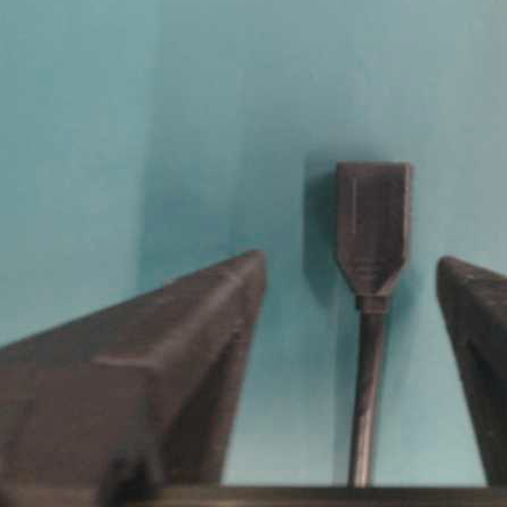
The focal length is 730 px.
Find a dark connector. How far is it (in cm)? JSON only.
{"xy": [375, 190], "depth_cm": 17.2}
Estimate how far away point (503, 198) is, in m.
0.18
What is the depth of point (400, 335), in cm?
18.4
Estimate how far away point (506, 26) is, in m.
0.18
